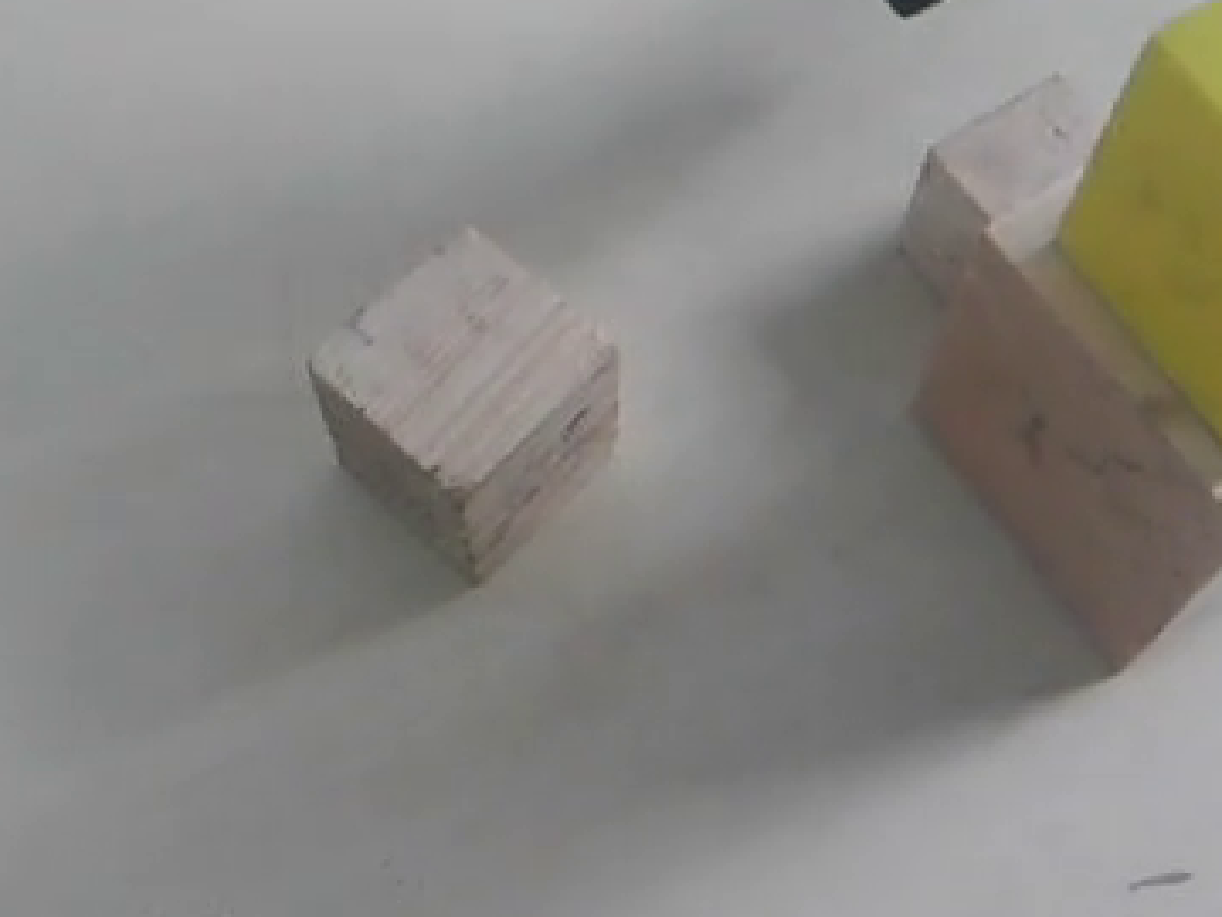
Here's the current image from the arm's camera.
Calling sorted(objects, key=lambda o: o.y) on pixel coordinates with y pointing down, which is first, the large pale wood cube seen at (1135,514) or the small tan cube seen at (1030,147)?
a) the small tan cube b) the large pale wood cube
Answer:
a) the small tan cube
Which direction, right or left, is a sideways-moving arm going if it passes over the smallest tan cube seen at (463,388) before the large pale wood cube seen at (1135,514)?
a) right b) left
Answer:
a) right
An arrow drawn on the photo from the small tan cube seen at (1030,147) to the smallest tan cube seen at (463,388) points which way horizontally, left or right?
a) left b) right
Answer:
a) left
